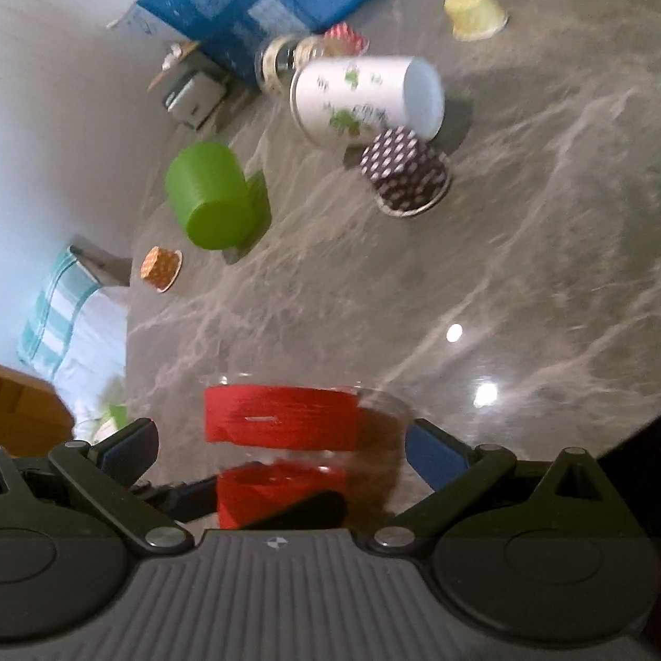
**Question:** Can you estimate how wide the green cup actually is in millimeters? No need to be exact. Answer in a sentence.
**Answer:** I'd estimate 65 millimeters.

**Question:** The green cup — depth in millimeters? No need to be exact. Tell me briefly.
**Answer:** 299 millimeters or so.

